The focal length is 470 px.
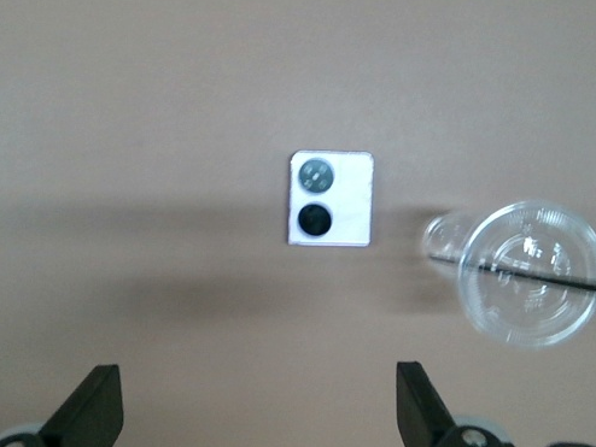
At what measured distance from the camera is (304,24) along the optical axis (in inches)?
16.46

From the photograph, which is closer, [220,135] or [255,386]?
[220,135]

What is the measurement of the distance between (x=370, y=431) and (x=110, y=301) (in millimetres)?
282

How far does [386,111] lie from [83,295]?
33.4 centimetres

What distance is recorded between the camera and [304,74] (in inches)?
16.67

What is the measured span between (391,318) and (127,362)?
0.257 metres

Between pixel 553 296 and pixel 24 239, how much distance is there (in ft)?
1.447

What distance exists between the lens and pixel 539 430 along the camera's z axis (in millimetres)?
471

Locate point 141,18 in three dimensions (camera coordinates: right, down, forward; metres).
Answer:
(-0.143, -0.187, 0.413)

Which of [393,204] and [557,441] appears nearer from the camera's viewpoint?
[393,204]

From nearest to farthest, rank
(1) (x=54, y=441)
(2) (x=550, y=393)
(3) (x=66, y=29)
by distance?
(1) (x=54, y=441) → (3) (x=66, y=29) → (2) (x=550, y=393)

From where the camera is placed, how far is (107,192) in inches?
16.96

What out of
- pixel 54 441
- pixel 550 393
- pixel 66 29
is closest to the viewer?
pixel 54 441

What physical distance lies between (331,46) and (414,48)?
7.7cm

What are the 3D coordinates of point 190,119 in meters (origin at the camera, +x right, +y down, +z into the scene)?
(-0.100, -0.096, 0.425)

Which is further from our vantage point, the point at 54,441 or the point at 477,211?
the point at 477,211

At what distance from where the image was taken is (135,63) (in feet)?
1.370

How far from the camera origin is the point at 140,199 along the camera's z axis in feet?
1.419

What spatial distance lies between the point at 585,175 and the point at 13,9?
0.553m

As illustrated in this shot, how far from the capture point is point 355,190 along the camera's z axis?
435 mm

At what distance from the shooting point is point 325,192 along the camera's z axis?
43.3 centimetres

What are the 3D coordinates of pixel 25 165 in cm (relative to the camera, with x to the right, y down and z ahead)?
(-25.3, -5.4, 42.5)

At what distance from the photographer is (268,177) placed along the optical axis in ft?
1.423
